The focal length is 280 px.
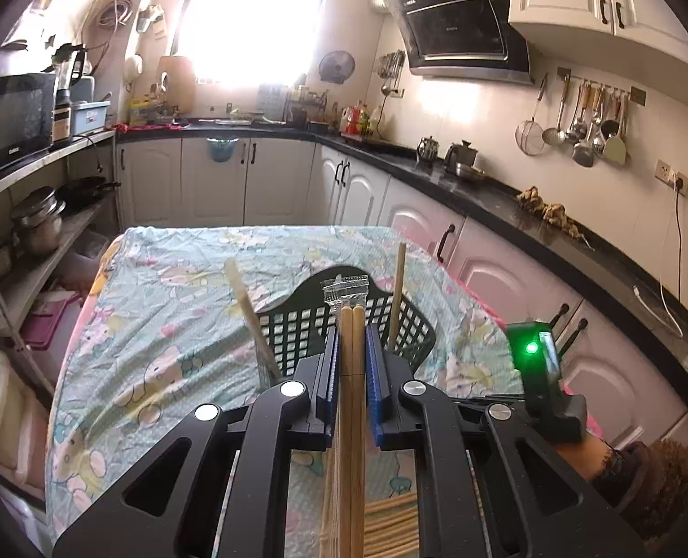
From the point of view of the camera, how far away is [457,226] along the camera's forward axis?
2.346ft

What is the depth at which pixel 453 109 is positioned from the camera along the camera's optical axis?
4.052 feet

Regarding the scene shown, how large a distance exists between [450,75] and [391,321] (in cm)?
152.6

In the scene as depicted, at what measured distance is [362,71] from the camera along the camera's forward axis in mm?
1789

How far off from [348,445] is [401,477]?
8.36 inches

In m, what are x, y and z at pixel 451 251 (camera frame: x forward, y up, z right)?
(0.750, 0.079, 0.307)

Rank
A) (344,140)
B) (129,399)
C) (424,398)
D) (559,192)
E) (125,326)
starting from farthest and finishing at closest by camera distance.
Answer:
1. (344,140)
2. (559,192)
3. (125,326)
4. (129,399)
5. (424,398)

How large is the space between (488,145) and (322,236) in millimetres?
1011

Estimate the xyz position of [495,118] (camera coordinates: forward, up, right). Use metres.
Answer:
(1.013, 0.761, 0.724)

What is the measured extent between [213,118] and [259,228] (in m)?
1.540

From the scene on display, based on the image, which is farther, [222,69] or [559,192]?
[222,69]

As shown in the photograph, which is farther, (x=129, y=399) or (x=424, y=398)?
(x=129, y=399)

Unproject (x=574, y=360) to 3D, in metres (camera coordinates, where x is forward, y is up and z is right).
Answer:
(0.420, -0.180, 0.491)

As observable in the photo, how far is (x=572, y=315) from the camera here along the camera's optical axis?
17.13 inches

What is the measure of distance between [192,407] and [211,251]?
0.351 m

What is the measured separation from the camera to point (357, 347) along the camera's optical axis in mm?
111

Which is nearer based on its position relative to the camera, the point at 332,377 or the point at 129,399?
the point at 332,377

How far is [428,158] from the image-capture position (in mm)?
1207

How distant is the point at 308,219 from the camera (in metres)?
1.774

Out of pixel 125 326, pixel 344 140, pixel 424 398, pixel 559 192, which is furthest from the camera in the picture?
pixel 344 140

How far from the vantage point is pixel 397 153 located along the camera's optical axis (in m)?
1.256

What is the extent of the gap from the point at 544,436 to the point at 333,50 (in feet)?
7.938

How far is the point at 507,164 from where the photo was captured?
1023 millimetres
